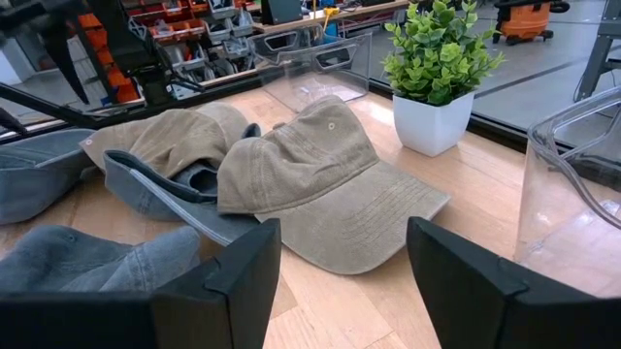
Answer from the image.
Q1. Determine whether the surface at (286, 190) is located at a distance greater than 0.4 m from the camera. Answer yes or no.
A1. No.

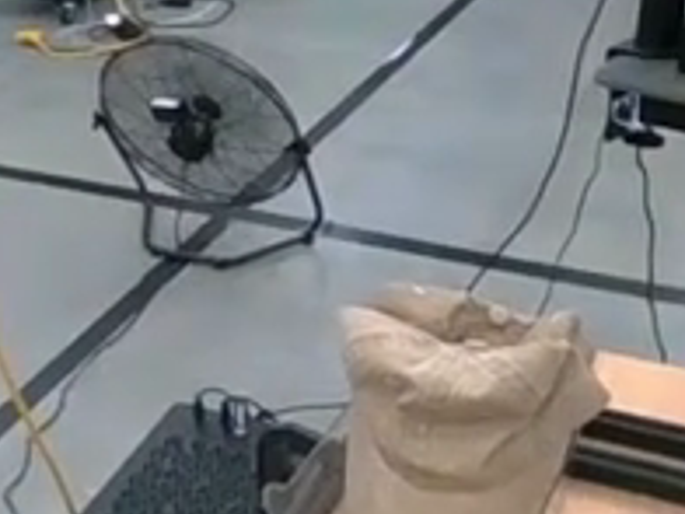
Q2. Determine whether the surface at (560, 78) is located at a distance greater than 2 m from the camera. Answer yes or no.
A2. Yes.

